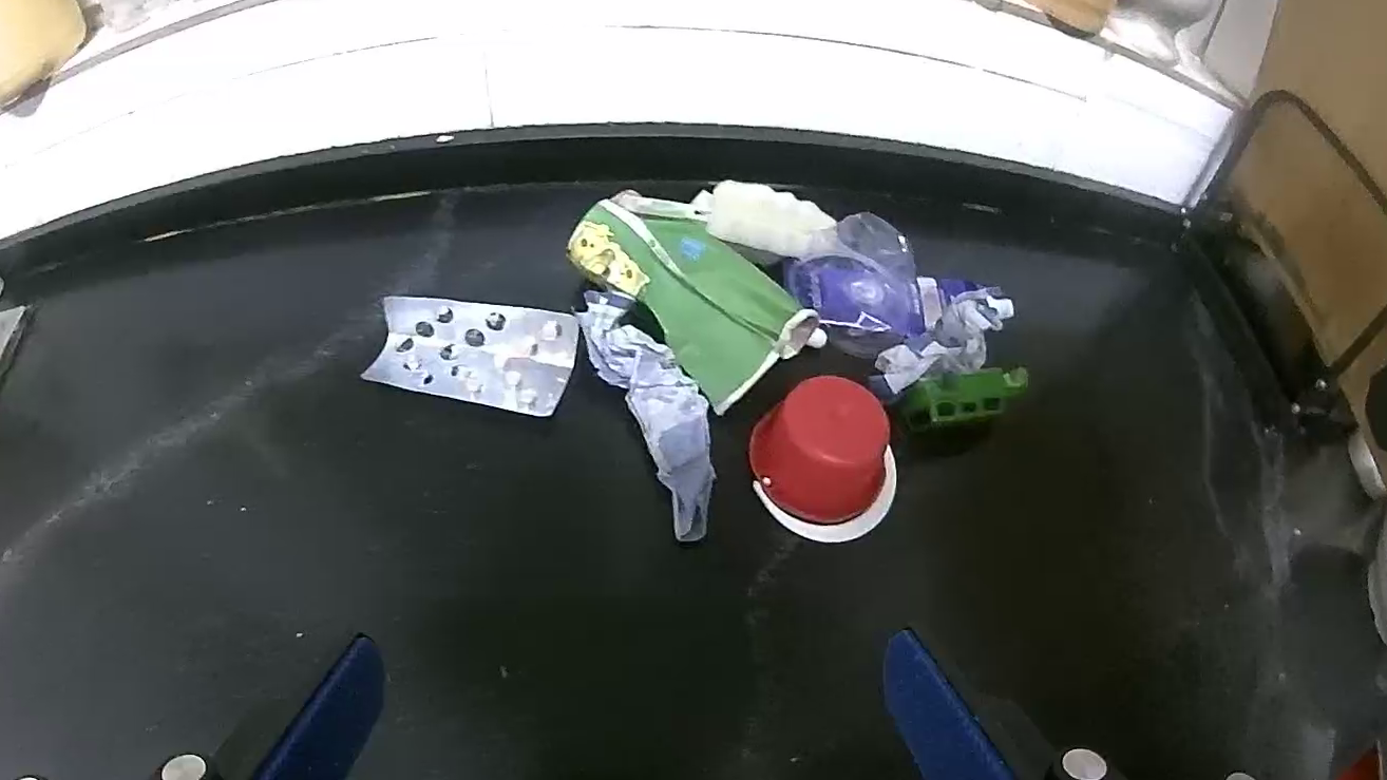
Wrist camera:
### The green carton near (710, 309) doesn't move. Which way, right or left, does the blister pack need to travel in the image to reach it?
Right

### Relative to the red cup near (823, 452), where is the blister pack near (473, 369) along the camera's left/right, up/down and forward/back axes? [centimetres]
Left by 16.6 cm, then up by 4.4 cm, then forward by 6.5 cm

### Would a 13 cm gap between the fingers be too small for the blister pack?
No

### The red cup stays where it is. Does the green carton near (710, 309) need to move up or down in the image to get there?
Down

